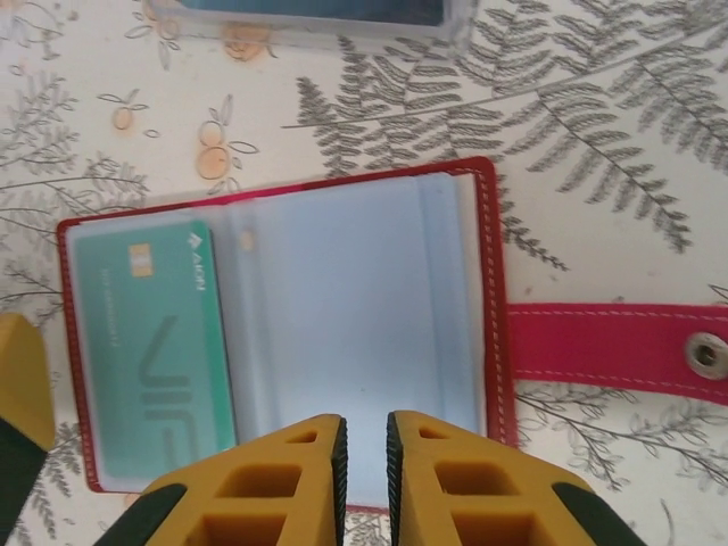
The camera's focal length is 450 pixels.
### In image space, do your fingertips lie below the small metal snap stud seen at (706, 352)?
yes

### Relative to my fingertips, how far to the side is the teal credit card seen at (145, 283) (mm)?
75 millimeters to the left

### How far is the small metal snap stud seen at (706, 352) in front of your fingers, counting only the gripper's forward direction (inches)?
0.8 inches

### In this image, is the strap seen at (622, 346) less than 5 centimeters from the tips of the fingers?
no

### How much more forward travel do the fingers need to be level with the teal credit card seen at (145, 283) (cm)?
6.4 centimeters

